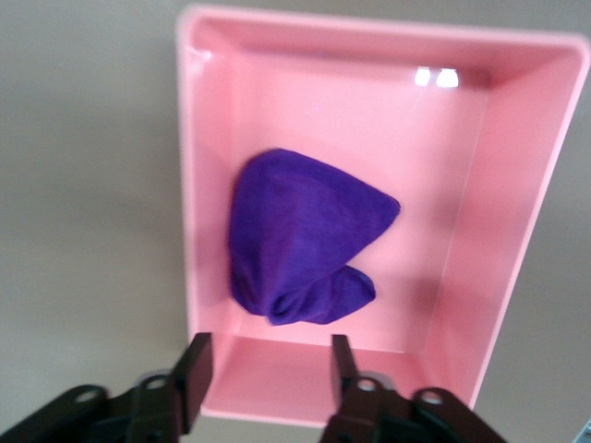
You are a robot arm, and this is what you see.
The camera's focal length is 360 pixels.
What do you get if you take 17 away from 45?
28
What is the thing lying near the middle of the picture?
It is a crumpled purple cloth.
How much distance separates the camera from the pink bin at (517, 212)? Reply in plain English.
10.0 inches.
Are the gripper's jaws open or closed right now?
Open
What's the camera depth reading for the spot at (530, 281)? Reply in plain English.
14.4 inches from the camera.
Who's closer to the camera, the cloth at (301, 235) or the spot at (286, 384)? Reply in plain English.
The cloth at (301, 235) is closer.
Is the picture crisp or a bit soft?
A bit soft and blurry
